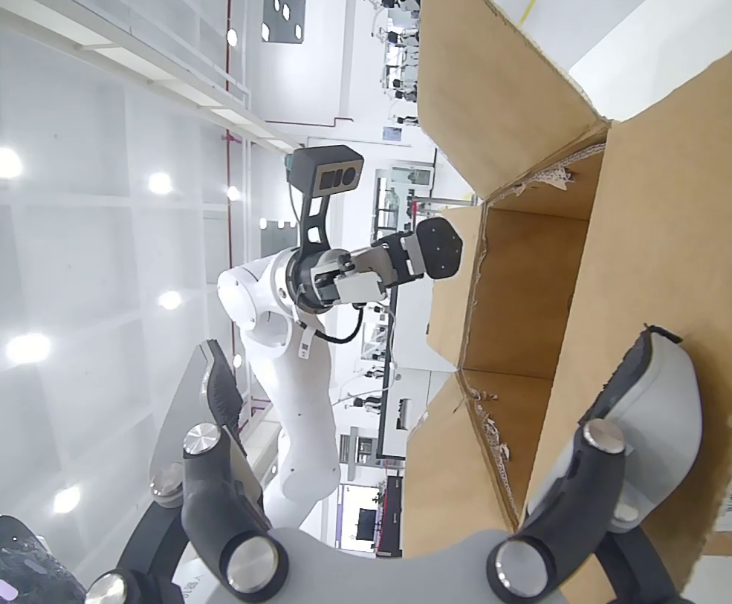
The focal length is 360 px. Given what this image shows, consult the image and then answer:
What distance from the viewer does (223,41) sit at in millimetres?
5058

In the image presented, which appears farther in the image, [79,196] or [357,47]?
[357,47]

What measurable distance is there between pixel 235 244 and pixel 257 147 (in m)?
1.623

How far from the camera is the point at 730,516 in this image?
0.626 feet

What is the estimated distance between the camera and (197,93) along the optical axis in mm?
4400

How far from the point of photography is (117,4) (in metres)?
3.562

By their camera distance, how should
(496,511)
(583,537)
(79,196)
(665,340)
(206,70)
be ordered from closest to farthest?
(583,537) < (665,340) < (496,511) < (79,196) < (206,70)

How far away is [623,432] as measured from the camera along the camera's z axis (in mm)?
76

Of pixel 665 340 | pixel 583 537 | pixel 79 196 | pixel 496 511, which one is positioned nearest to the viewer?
pixel 583 537

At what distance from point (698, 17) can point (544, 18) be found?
2974mm

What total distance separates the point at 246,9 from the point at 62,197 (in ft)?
12.184

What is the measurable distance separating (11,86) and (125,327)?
8.172 ft

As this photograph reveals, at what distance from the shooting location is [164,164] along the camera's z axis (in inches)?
179.92

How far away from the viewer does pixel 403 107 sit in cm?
503.1

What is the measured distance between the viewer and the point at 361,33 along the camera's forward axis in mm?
4903

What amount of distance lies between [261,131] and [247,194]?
1039 millimetres

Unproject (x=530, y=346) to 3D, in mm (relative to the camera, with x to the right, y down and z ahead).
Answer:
(220, 67, 469)

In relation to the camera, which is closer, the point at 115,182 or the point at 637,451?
the point at 637,451

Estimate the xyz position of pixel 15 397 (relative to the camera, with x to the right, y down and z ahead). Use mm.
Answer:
(-3072, 842, 3263)

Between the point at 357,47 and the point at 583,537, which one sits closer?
the point at 583,537

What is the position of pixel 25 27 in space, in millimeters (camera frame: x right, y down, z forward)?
(-2866, -2308, 2957)

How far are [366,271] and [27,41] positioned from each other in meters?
4.582

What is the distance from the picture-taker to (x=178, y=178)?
4781mm
